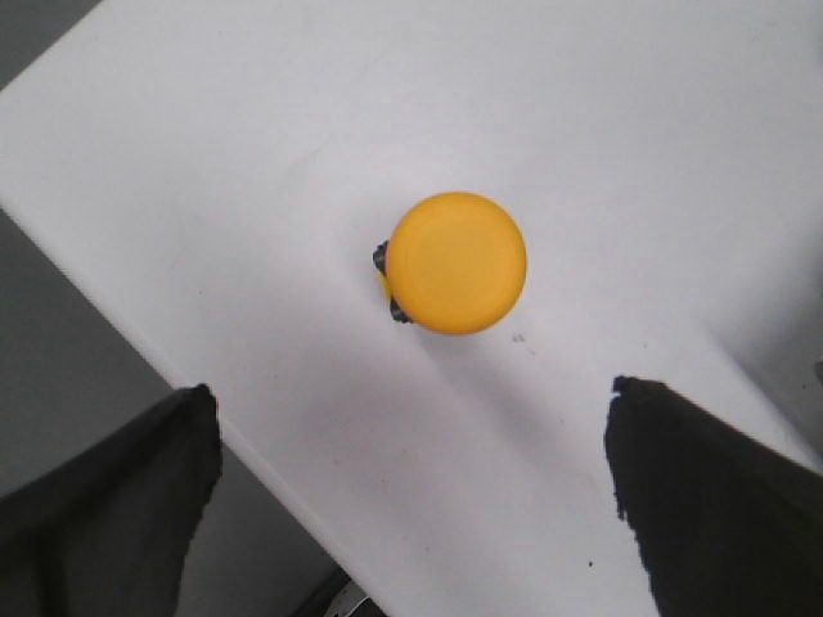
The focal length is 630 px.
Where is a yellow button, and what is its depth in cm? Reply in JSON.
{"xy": [455, 257], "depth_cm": 16.7}
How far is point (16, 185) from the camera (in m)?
0.23
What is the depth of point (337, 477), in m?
0.24
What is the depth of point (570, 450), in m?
0.24
